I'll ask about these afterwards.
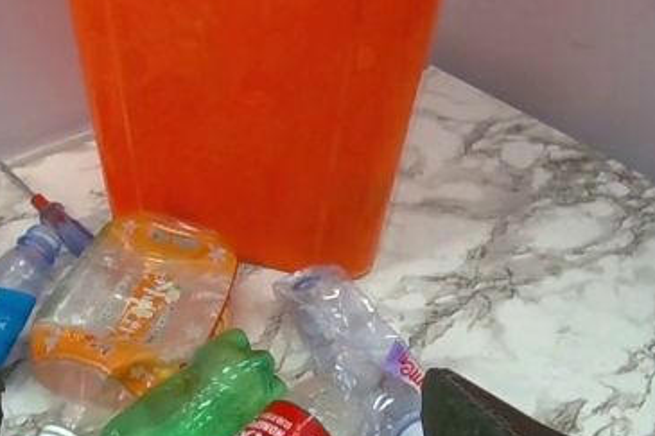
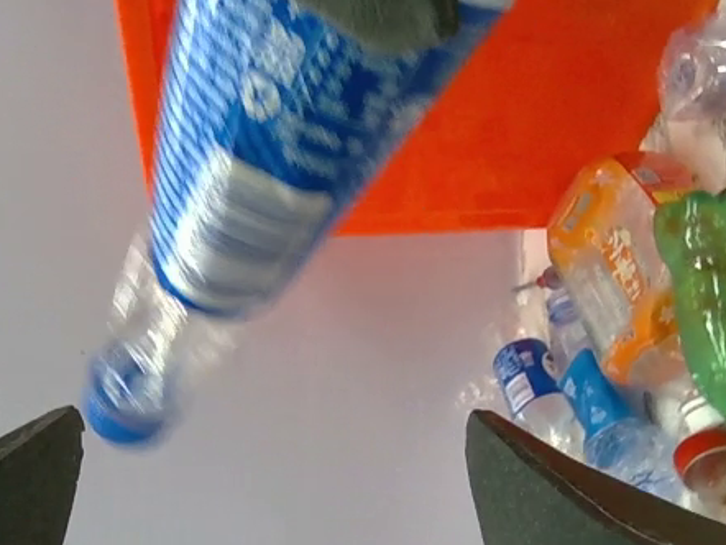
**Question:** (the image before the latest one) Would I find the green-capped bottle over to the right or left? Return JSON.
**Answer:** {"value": "left"}

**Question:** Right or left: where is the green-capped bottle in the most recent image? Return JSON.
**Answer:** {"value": "right"}

